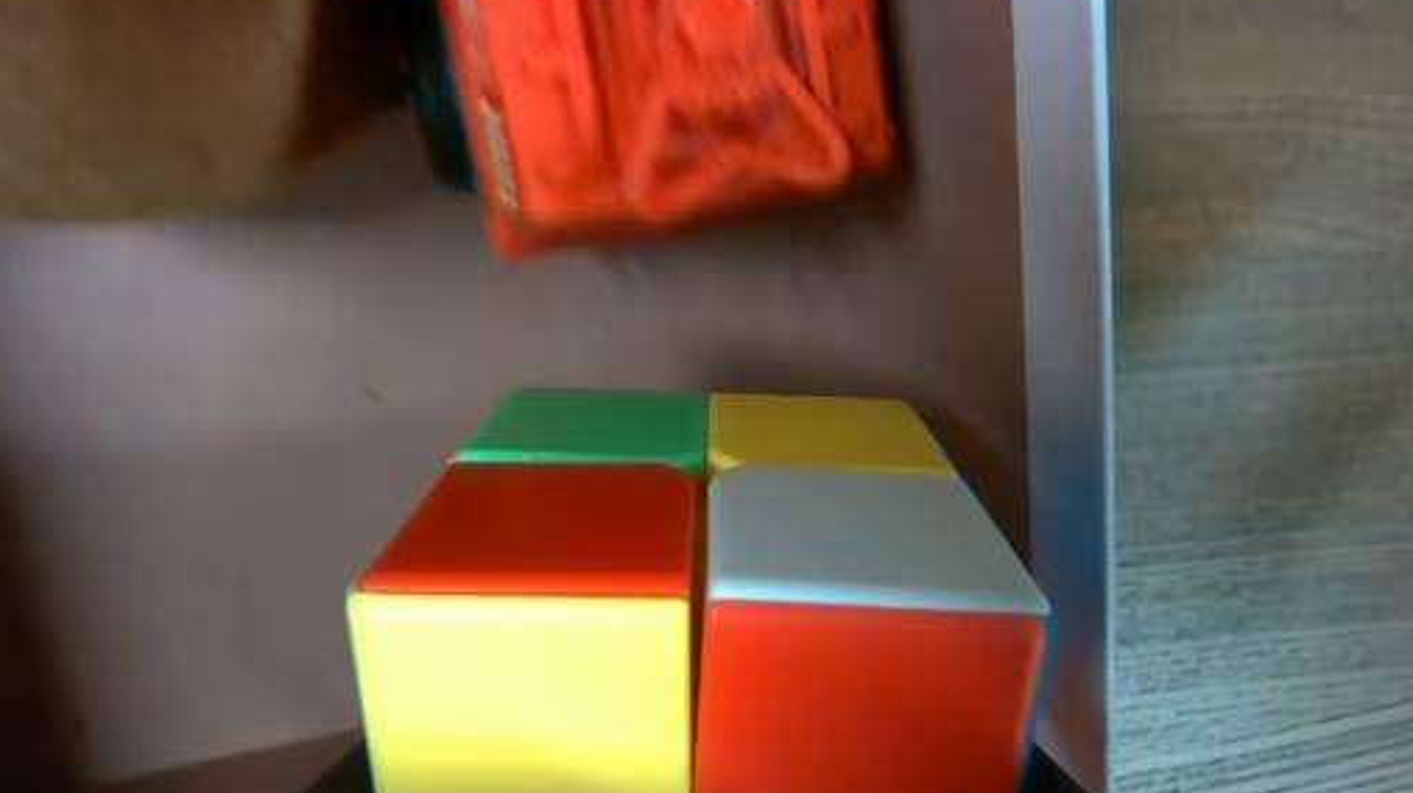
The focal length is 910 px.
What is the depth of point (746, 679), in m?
0.068
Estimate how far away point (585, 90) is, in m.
0.100
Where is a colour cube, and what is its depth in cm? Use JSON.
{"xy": [705, 624], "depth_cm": 6.8}
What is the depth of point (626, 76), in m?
0.101
